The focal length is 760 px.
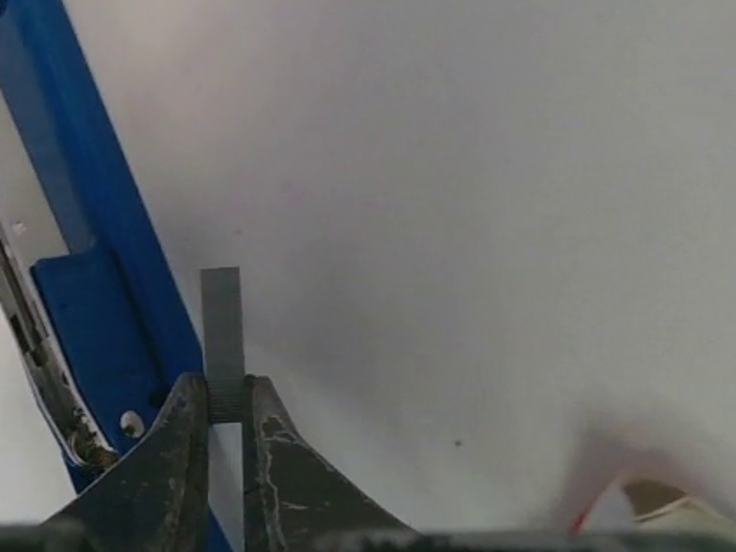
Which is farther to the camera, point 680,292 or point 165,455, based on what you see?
point 680,292

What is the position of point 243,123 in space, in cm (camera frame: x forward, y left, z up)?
(15.5, 2.6, 3.2)

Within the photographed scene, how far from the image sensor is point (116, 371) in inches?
6.20

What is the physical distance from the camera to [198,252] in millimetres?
167

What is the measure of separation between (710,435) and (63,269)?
0.126 metres

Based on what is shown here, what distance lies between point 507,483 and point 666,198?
0.054 metres

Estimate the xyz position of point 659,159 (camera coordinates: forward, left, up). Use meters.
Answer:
(0.117, -0.041, 0.016)

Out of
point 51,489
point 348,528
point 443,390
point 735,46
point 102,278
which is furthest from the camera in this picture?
point 51,489

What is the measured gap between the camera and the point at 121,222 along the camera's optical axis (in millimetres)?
171

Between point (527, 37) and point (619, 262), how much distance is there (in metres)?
0.037

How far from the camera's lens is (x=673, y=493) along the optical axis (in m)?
0.122

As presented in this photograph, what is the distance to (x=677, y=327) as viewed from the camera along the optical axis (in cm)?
11.9

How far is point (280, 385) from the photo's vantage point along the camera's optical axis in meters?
0.160

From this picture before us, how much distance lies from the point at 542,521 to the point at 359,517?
64 millimetres

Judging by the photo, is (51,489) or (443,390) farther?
(51,489)

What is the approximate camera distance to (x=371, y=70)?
13.8 cm

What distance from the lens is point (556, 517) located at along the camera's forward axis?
0.435 ft

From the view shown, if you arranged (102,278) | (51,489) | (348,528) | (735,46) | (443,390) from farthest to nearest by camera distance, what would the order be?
(51,489) > (102,278) > (443,390) > (735,46) > (348,528)

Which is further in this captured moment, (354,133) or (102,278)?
(102,278)

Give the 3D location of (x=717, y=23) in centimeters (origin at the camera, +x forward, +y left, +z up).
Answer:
(11.1, -4.6, 3.4)

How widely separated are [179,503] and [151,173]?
108mm

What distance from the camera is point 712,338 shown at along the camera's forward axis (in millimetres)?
116
